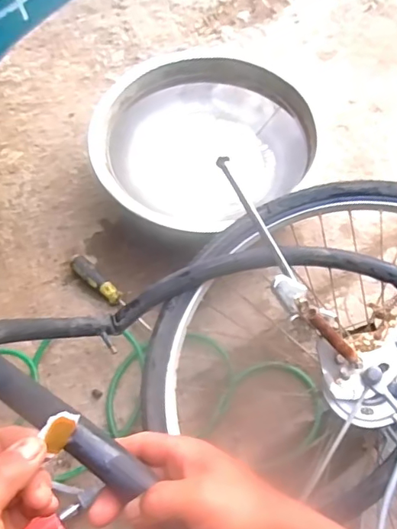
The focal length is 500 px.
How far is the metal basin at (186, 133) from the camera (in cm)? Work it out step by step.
Opposite edges: (87, 145), (316, 145)
True size ~ 39.7 cm
Apparent size = 316 - 87 = 229 px
Distance = focal length * true size / apparent size = 500 * 39.7 / 229 = 86.7 cm
